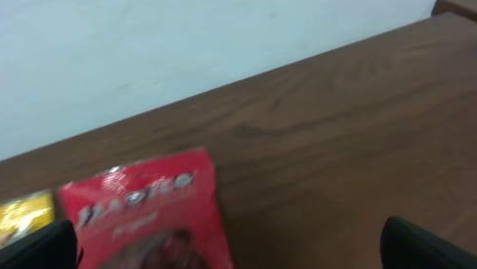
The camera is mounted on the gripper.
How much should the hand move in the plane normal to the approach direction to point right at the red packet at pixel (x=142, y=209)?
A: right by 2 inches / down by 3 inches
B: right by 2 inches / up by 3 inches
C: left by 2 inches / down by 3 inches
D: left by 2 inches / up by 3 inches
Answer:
C: left by 2 inches / down by 3 inches
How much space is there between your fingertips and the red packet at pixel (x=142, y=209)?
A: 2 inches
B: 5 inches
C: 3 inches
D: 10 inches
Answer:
B: 5 inches
